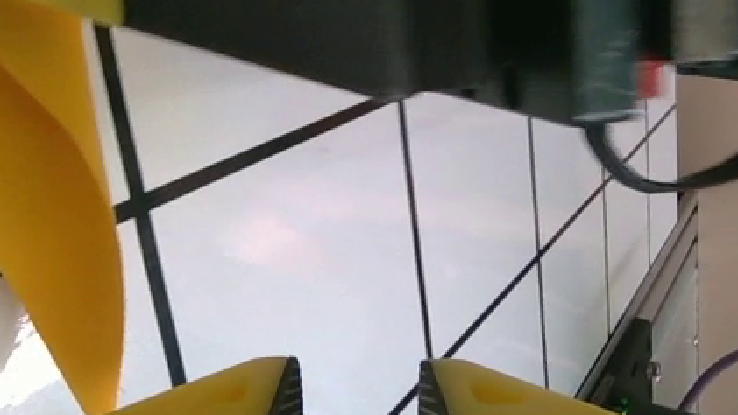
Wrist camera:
Q1. By how much, and which way, is the paper at pixel column 4, row 63 off to the side of the gripper, in cm? No need to be exact. Number only. Positive means right.
A1. -6

Q2. What's the forward offset of the paper at pixel column 4, row 63 from the fingertips along the tool axis, in cm? No need to be exact. Number only.
A2. 4

